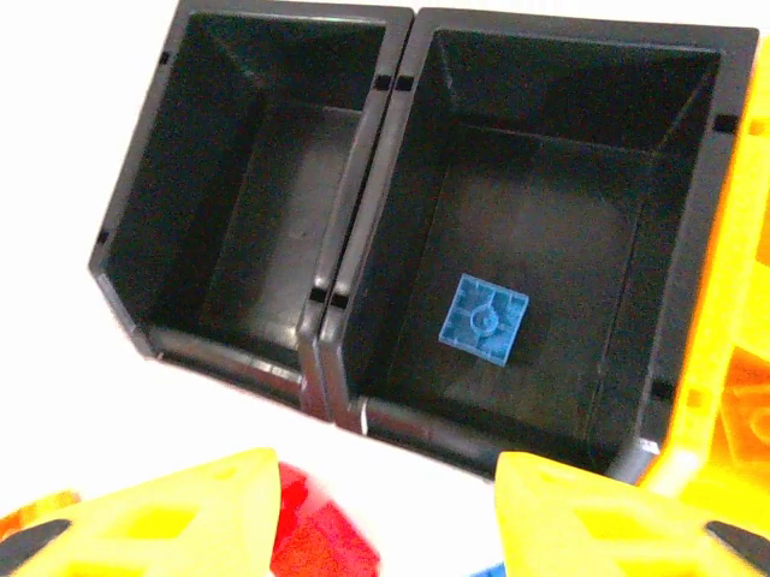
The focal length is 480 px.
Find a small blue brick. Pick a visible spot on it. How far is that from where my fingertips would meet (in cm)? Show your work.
Where the fingertips would meet: at (387, 475), depth ≈ 9.3 cm
Small blue brick: at (485, 315), depth ≈ 21.8 cm
Forward = object depth − fingertip depth = 21.8 − 9.3 = 12.5 cm
Right of the fingertips ≈ 4.6 cm
Down from the fingertips ≈ -2.5 cm
Distance = √(forward² + right² + down²) = √(12.5² + 4.6² + (-2.5)²) = 13.6 cm
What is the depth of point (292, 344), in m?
0.265
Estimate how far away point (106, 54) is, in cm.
34.7
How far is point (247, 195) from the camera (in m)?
0.288
